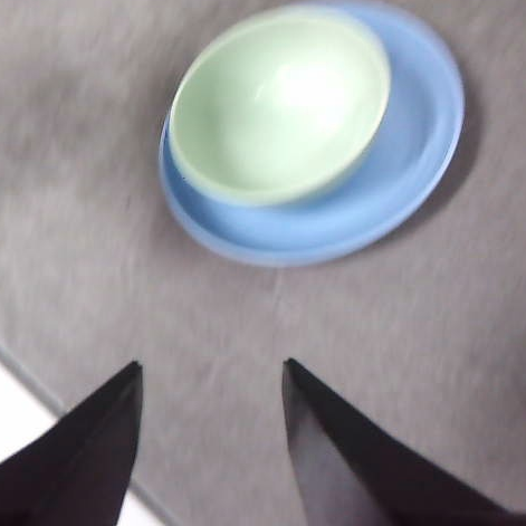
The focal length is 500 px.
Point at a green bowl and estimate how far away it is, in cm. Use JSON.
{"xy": [279, 106], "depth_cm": 36.1}
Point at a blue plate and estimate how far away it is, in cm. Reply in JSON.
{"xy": [321, 229], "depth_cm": 32.3}
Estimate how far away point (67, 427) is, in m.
0.090
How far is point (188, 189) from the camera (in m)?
0.359
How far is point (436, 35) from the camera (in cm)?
34.7
